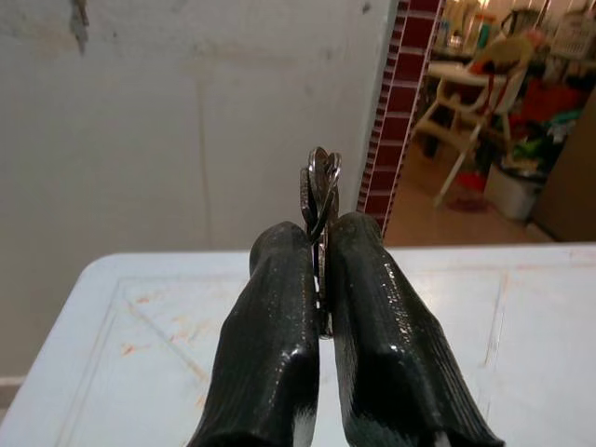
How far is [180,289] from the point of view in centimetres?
25.5

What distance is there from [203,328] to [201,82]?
509mm

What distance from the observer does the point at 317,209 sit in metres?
0.092

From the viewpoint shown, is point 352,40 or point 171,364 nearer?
point 171,364

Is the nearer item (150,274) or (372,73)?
(150,274)

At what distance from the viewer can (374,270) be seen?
0.071m

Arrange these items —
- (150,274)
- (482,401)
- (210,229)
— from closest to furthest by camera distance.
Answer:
1. (482,401)
2. (150,274)
3. (210,229)

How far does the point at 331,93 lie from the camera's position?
2.173ft

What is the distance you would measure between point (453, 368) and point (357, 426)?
0.063 ft

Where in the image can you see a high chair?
(470, 111)

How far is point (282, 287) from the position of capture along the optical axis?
67 millimetres

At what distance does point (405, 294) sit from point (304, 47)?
0.629 meters

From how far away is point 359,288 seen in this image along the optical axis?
0.224 ft

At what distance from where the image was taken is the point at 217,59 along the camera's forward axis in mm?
616

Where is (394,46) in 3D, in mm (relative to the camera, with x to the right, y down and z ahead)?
(156, -279, 614)

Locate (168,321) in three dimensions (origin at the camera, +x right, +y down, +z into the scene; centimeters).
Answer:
(-7.9, 6.2, 23.0)

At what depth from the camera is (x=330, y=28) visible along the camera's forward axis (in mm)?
612

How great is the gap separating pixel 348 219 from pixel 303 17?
1.972 feet
